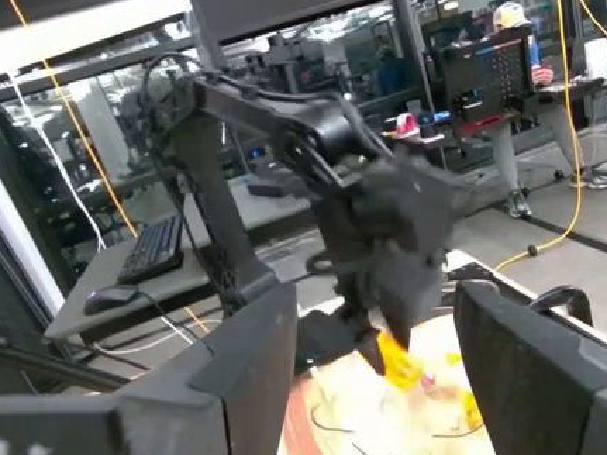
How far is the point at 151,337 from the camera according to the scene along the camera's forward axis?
2881mm

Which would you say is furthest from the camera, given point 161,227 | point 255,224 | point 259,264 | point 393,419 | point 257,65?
point 161,227

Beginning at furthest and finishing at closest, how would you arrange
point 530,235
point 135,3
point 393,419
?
point 135,3 > point 530,235 > point 393,419

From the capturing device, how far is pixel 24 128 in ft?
11.157

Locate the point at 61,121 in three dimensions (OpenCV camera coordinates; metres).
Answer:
(-1.756, -0.772, 3.429)

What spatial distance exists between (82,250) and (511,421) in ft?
13.110

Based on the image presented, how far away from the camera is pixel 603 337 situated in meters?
0.527

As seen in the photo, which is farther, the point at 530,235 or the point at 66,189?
the point at 66,189

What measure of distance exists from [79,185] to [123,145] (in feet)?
1.457

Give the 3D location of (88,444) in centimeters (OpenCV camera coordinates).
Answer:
(-1.7, 1.7, 3.7)

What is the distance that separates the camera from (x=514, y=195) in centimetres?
298.6

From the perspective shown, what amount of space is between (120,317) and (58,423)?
101.5 cm

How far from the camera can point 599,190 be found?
9.520ft

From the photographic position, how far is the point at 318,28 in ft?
11.517

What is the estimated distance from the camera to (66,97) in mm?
3368

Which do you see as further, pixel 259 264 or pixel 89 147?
pixel 89 147

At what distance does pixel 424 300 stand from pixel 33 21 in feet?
11.840

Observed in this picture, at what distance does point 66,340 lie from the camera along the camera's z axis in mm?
958

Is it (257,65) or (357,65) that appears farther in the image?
(357,65)

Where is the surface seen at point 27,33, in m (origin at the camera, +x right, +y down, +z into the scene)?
(-1.835, -1.300, 3.141)

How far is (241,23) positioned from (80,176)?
5.477ft

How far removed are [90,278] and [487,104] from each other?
1.922 meters

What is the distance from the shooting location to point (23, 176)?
3448mm
